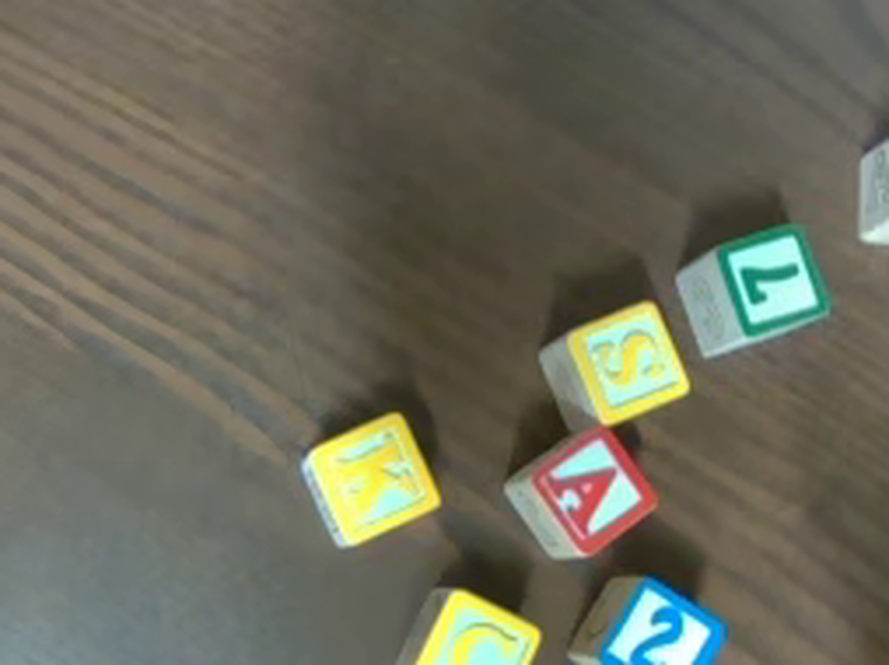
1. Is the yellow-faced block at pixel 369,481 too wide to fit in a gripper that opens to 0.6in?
Yes.
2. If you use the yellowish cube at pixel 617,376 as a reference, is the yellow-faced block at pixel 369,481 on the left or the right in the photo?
left
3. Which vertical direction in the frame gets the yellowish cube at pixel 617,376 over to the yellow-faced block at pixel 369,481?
down
